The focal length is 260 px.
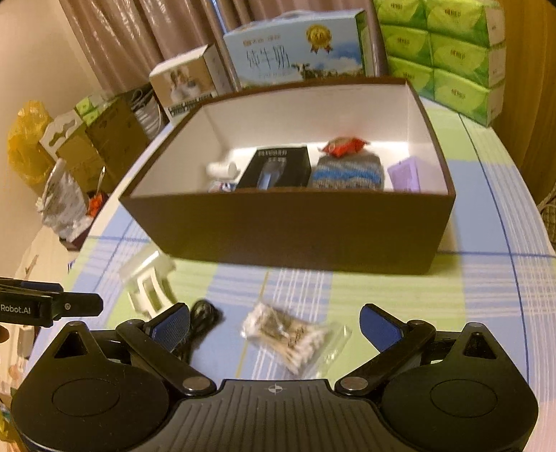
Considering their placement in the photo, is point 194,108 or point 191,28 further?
point 191,28

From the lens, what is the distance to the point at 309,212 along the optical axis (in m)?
0.219

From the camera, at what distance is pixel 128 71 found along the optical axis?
1364mm

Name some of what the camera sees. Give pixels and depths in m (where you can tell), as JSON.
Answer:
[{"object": "milk carton", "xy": [297, 53], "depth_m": 0.430}, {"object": "black coiled cable", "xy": [200, 320]}, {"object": "red snack packet", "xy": [342, 146], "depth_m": 0.368}, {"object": "brown storage box", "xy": [294, 229], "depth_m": 0.242}, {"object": "purple tube", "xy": [405, 174], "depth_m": 0.317}, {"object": "small white bottle", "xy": [222, 169], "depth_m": 0.423}]

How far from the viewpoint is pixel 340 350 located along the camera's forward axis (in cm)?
22.7

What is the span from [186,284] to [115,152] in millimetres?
1077

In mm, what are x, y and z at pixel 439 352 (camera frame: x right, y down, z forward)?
(56, 42, 73)

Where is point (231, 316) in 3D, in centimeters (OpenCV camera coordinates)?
(-5.1, 9.9, 27.9)

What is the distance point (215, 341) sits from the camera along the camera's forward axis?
10.31 inches

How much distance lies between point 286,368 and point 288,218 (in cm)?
14.0

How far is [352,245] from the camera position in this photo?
9.38 inches

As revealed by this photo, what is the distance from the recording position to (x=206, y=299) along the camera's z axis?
0.904 ft

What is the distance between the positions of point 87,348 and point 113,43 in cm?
195.2

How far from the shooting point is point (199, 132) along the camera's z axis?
0.422 m

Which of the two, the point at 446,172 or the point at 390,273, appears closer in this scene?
the point at 446,172

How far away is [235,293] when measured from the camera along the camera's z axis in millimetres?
297

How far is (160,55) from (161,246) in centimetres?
146.5

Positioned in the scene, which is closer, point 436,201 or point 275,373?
point 436,201
